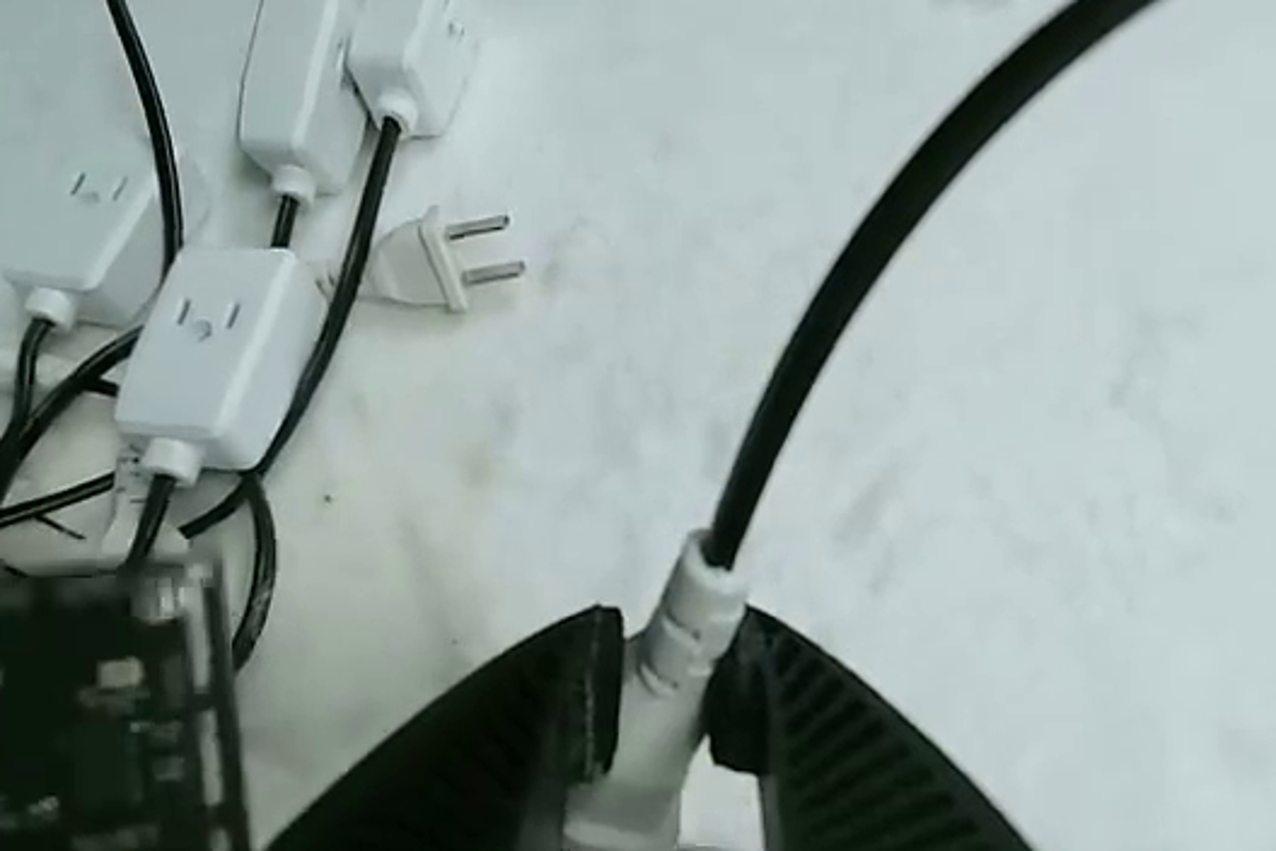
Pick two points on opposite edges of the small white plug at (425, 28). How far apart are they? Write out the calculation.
Real span ≈ 3.0 cm
Opposite edges: (363, 11), (476, 43)
Span in pixels = √((476 - 363)² + (43 - 11)²) = 117 px
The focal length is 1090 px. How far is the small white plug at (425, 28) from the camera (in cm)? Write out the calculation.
Distance = focal length × real span / span in pixels = 1090 × 3.0 / 117 = 27.9 cm
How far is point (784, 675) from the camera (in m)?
0.130
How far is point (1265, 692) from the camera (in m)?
0.210
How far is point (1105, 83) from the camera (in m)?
0.267
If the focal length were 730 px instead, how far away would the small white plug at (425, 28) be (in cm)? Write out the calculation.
Distance = focal length × real span / span in pixels = 730 × 3.0 / 117 = 18.7 cm
